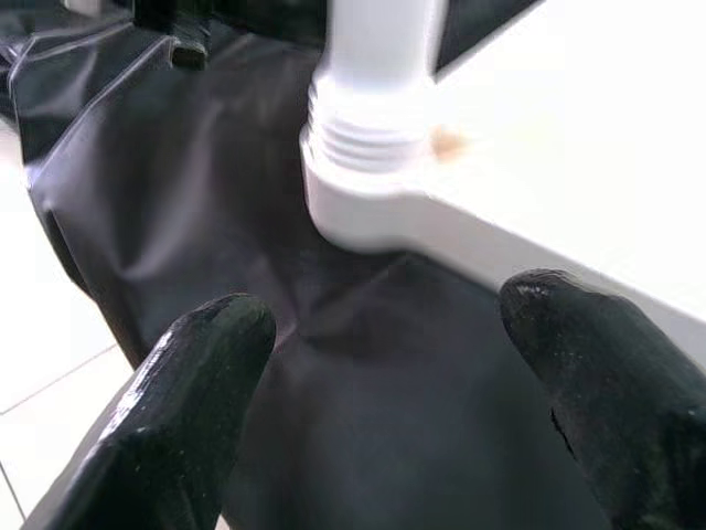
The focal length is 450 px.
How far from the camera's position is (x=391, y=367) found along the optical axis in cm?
15.0

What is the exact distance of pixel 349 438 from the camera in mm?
136

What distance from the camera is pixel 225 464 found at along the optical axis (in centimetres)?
7.1

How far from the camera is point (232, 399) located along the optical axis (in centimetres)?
7.4

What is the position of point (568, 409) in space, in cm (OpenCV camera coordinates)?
(3.7, 2.5, 7.6)

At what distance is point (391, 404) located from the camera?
14.2 cm

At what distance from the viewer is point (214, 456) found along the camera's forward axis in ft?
0.22

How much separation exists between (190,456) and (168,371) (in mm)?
12

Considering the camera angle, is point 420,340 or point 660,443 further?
point 420,340

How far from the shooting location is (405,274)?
17.4 cm

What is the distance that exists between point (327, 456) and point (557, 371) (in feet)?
0.27

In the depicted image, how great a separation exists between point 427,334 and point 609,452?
0.09m

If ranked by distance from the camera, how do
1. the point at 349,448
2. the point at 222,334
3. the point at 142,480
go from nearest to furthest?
the point at 142,480 < the point at 222,334 < the point at 349,448

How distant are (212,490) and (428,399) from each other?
0.09 meters

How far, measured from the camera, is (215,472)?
0.07 meters

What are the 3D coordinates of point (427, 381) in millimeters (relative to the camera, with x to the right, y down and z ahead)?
(24, 39, 145)

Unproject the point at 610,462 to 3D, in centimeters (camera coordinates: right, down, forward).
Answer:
(3.9, 3.0, 6.7)

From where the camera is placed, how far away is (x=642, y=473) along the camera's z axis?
0.06 meters

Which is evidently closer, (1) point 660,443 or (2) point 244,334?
(1) point 660,443

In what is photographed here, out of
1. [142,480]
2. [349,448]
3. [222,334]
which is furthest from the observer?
[349,448]

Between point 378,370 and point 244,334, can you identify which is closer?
point 244,334
